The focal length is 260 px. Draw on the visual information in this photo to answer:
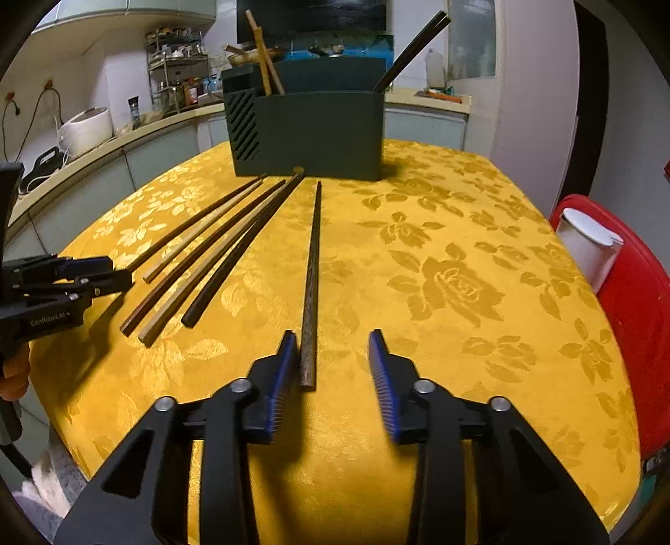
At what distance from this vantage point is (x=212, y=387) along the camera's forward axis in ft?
0.359

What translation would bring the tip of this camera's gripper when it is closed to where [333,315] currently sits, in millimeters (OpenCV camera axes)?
(0, -14, 17)

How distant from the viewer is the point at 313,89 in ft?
0.889

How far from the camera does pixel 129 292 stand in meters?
0.160

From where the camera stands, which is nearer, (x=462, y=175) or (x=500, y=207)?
(x=500, y=207)

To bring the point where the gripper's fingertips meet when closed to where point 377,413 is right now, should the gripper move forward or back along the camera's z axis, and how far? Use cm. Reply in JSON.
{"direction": "back", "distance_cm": 2.8}

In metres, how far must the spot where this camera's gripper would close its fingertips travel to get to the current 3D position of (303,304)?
0.036

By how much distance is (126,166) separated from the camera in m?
0.634

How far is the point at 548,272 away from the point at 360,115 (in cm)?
25.1

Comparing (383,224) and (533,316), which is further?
(383,224)

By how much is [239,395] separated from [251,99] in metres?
0.324

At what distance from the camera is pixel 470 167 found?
1.248ft

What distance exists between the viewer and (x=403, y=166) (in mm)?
354

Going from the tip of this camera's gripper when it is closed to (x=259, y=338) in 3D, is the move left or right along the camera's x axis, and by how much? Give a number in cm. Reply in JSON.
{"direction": "left", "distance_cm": 4.1}

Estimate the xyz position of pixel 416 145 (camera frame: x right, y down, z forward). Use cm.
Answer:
(17.5, -27.1, 47.2)

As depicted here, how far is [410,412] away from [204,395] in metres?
0.096

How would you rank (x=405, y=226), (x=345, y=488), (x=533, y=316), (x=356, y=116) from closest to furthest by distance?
(x=345, y=488)
(x=533, y=316)
(x=405, y=226)
(x=356, y=116)

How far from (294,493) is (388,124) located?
104.3 centimetres

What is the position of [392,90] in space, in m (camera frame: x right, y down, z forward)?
(0.336, -1.041, 1.158)

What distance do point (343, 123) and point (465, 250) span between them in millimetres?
194

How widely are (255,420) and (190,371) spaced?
74 mm

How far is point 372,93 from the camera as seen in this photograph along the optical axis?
0.228 metres

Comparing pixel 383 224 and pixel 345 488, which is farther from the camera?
pixel 383 224

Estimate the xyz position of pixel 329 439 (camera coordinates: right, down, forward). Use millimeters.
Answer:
(-1, 70, 93)

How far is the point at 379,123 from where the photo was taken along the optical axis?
0.253 metres

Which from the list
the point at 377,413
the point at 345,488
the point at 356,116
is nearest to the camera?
the point at 345,488

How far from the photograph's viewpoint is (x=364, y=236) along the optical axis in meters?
0.207
